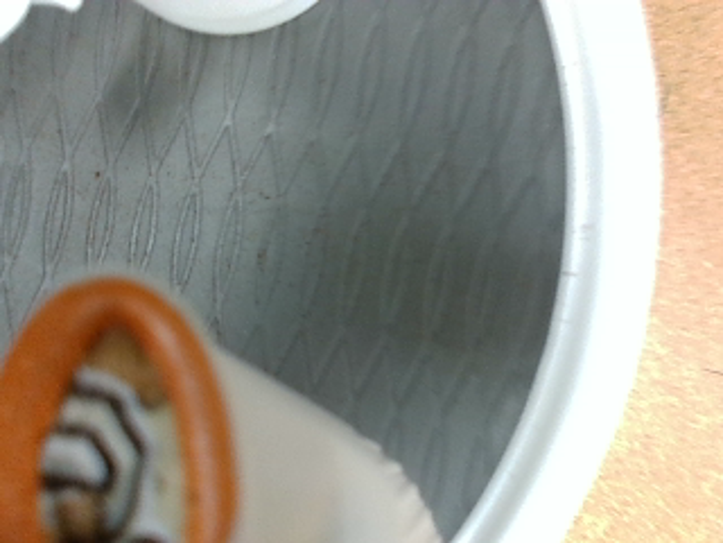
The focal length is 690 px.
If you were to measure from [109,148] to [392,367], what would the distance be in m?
0.081

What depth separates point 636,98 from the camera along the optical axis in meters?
0.143

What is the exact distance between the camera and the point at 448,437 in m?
0.157

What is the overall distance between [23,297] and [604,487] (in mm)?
269

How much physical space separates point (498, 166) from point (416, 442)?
0.212 ft

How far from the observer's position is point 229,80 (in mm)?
155

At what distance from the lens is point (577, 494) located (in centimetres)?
14.7

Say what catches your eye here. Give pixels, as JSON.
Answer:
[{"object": "brown-printed white pod", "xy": [114, 442]}]

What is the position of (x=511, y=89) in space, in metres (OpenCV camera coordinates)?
(0.031, -0.040, 0.153)

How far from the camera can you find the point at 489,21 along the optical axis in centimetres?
15.3

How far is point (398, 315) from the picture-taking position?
156 mm

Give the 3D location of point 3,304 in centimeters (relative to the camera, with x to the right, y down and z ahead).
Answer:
(-8.5, 0.8, 16.0)

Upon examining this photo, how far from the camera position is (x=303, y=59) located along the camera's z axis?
0.154m

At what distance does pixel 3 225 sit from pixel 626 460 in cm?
28.1

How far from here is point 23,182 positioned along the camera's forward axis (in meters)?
0.158
